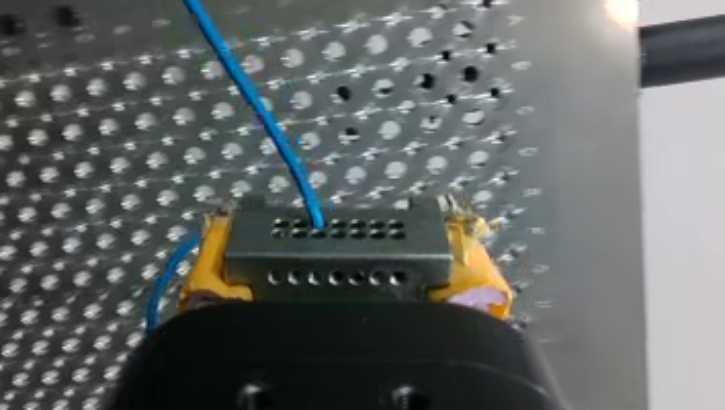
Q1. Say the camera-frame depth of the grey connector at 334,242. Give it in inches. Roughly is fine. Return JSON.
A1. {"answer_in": 5}

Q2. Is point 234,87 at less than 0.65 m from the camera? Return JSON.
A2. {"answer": true}

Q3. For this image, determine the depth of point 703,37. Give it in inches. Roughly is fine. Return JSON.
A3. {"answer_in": 13}

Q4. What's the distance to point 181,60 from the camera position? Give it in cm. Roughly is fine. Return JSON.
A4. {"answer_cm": 32}

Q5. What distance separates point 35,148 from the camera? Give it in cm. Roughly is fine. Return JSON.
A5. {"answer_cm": 34}

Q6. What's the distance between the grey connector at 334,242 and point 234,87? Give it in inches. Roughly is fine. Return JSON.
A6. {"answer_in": 9}

